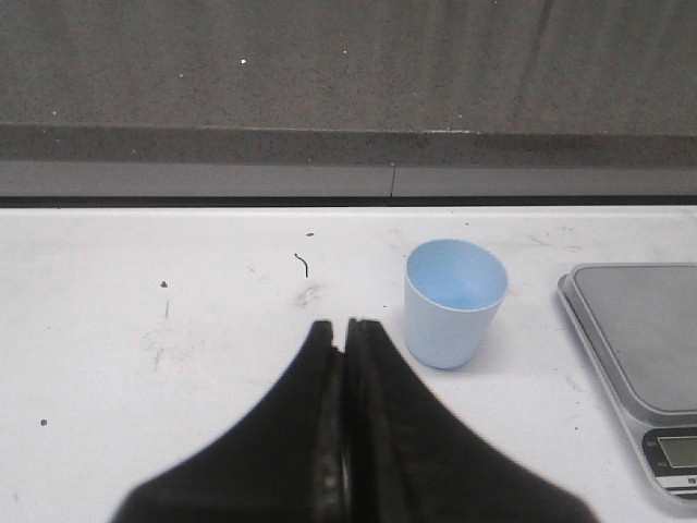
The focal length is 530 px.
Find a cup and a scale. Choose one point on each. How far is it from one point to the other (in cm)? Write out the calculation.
Cup: at (455, 282), depth: about 43.9 cm
Scale: at (633, 311), depth: about 43.1 cm
Gap in the image plane: about 14.1 cm
Depth gap = 43.9 - 43.1 = 0.8 cm
Distance = sqrt(gap in the image plane^2 + depth gap^2) = sqrt(14.1^2 + 0.8^2) = 14.1 cm
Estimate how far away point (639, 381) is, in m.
0.383
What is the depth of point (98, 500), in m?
0.336
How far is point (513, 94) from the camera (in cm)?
59.1
